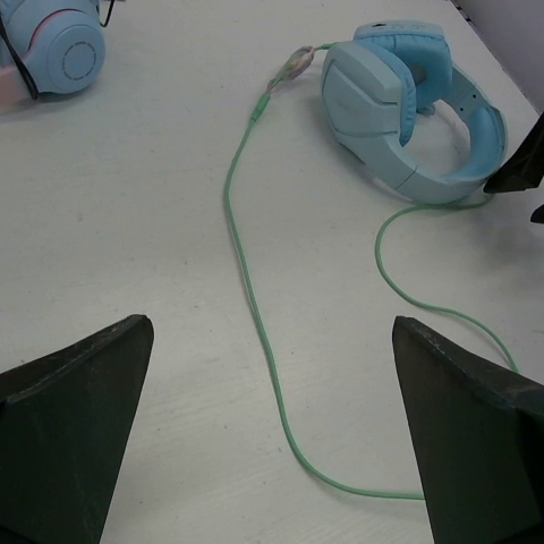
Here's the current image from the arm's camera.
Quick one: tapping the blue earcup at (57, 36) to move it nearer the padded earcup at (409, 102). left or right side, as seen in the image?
left
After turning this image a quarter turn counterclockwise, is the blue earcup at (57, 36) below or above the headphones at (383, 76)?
below
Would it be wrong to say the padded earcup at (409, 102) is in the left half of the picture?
yes
